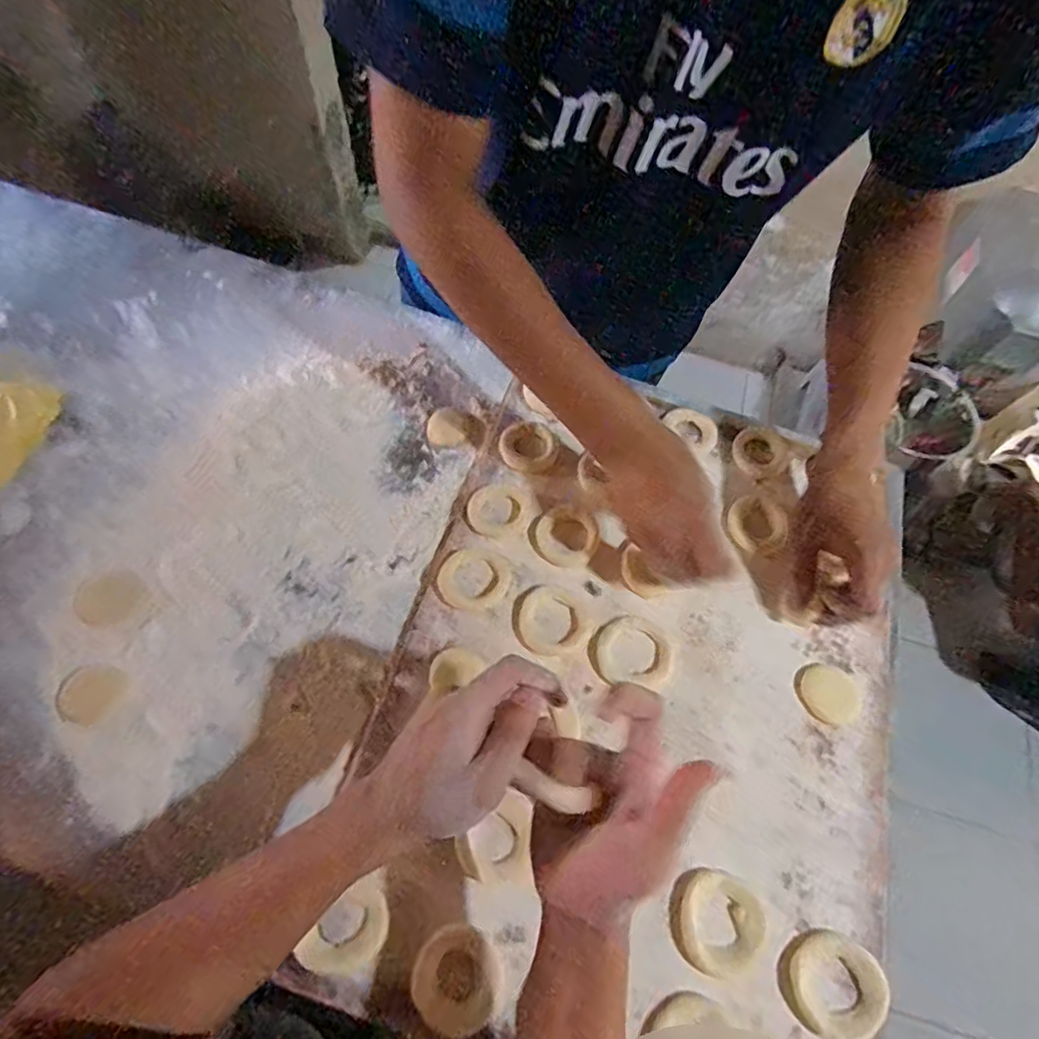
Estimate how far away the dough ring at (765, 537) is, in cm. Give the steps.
Edges: (725, 525), (789, 525)
Real size: about 6.6 cm
Size in the image = 789 - 725 = 64 px
Focal length: about 590 px
Depth = focal length * real size / size in the image = 590 * 6.6 / 64 = 60.8 cm
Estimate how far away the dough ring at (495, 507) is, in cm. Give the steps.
Edges: (465, 512), (534, 512)
Real size: about 6.9 cm
Size in the image = 534 - 465 = 69 px
Depth = focal length * real size / size in the image = 590 * 6.9 / 69 = 59.0 cm
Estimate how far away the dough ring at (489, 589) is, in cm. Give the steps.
Edges: (433, 581), (510, 581)
Real size: about 7.3 cm
Size in the image = 510 - 433 = 77 px
Depth = focal length * real size / size in the image = 590 * 7.3 / 77 = 55.9 cm
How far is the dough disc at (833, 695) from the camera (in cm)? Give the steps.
Edges: (796, 693), (863, 693)
Real size: about 5.9 cm
Size in the image = 863 - 796 = 67 px
Depth = focal length * real size / size in the image = 590 * 5.9 / 67 = 52.0 cm
